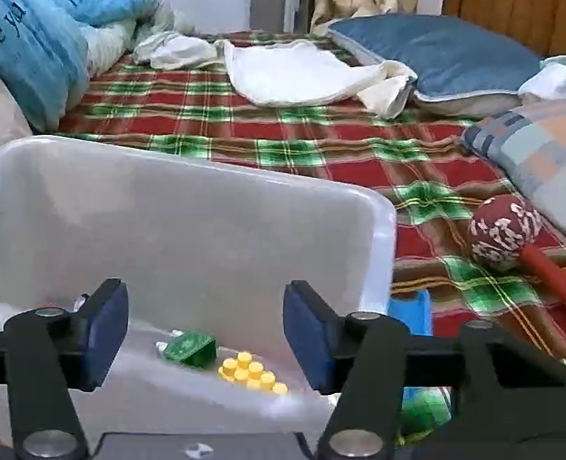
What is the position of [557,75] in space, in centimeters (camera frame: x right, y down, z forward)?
(49.1, -25.0, 79.7)

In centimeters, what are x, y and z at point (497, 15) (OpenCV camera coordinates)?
(59.0, -54.6, 122.4)

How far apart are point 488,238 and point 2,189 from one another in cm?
42.0

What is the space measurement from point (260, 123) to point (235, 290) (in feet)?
1.657

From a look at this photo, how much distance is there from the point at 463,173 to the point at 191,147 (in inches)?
14.73

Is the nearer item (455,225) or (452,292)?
(452,292)

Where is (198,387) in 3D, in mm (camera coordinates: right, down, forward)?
(-27, 53, 168)

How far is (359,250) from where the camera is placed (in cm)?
29.7

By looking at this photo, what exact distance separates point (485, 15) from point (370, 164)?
2.915ft

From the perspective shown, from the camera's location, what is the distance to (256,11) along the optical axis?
1.993 metres

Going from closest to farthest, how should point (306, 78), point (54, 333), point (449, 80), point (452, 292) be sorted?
point (54, 333) → point (452, 292) → point (449, 80) → point (306, 78)

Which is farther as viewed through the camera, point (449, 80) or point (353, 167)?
point (449, 80)

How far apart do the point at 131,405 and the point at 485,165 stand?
2.132 feet

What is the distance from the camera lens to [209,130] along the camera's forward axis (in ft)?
2.485

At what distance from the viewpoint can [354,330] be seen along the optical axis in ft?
0.329

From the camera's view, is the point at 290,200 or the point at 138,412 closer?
the point at 138,412

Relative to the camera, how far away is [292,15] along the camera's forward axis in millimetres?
1984

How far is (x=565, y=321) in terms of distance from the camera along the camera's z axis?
0.414 meters

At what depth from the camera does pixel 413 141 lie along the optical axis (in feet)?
2.539

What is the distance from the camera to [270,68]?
1.021m

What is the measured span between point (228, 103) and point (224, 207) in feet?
2.010

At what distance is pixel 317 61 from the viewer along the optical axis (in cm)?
111.1

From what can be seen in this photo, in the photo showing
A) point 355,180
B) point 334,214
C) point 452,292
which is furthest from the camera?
point 355,180
